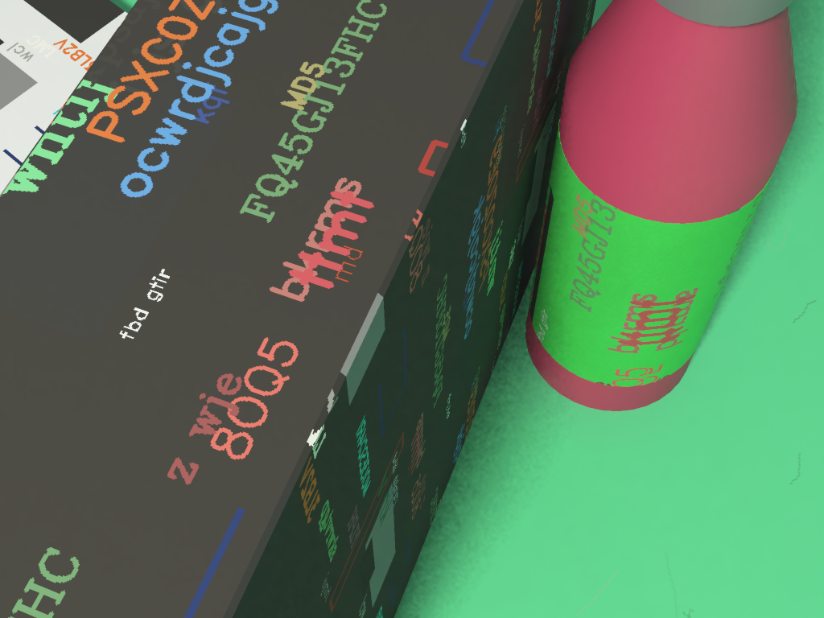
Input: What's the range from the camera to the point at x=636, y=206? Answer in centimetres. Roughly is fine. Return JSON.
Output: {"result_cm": 24}
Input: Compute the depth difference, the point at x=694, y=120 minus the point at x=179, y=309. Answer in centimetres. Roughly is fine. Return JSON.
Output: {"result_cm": 6}
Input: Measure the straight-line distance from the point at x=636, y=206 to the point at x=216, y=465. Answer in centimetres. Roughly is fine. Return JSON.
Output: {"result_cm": 12}
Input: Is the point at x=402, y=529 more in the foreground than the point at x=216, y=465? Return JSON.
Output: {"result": false}
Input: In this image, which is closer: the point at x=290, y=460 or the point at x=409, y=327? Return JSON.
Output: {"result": "point at x=290, y=460"}
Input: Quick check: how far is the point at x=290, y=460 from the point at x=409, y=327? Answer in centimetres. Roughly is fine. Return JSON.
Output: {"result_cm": 4}
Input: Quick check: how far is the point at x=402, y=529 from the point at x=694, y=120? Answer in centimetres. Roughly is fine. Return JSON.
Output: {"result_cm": 11}
